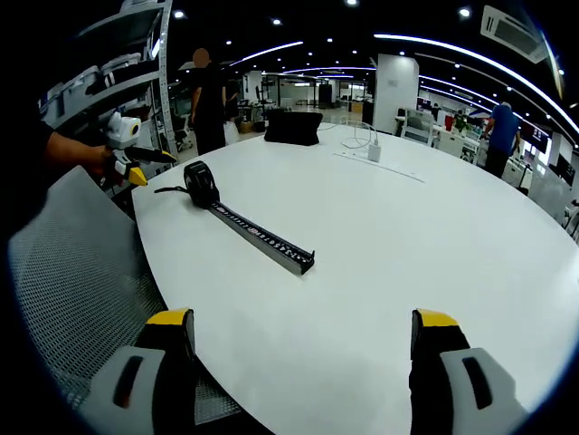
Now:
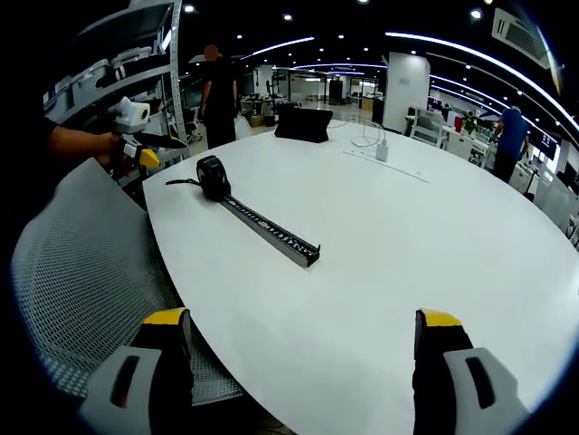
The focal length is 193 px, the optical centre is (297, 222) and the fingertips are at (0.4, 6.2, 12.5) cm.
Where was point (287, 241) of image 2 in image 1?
[279, 248]
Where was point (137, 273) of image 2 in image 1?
[126, 284]
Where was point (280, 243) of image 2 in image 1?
[271, 250]
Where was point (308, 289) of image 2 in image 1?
[303, 295]
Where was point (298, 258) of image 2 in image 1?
[292, 265]
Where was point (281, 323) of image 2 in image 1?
[277, 327]
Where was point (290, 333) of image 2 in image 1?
[287, 336]
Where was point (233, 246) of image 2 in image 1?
[223, 254]
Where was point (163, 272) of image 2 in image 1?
[151, 283]
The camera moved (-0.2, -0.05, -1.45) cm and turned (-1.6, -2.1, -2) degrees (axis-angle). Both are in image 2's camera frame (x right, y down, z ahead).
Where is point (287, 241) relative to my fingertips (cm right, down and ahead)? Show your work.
Match in image 1: (279, 248)
Lens distortion: small
Corrected for the turn = (279, 248) rotated by (1.6, 2.1, 2) degrees = (285, 242)
Shift in x = 285 - 287 = -2 px, too small to triangulate
Depth by eye: about 26.2 cm
Right of the camera = (x - centre x) * depth / focal length = (287 - 297) * 26.2 / 193 = -1.4 cm
Down from the camera = (y - centre y) * depth / focal length = (241 - 222) * 26.2 / 193 = 2.6 cm
Offset = (right, down, depth) - fingertips = (-1.4, 2.6, 26.2) - (0.4, 6.2, 12.5) = (-1.8, -3.6, 13.7) cm
Between the fingers? no
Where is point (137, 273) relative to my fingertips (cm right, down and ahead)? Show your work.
Match in image 1: (126, 284)
Lens distortion: too large to triangulate
Depth by eye: about 20.6 cm
Right of the camera: about -23.7 cm
Down from the camera: about 7.5 cm
Offset = (right, down, depth) - fingertips = (-23.7, 7.5, 20.6) - (0.4, 6.2, 12.5) = (-24.1, 1.3, 8.1) cm
Between the fingers? no
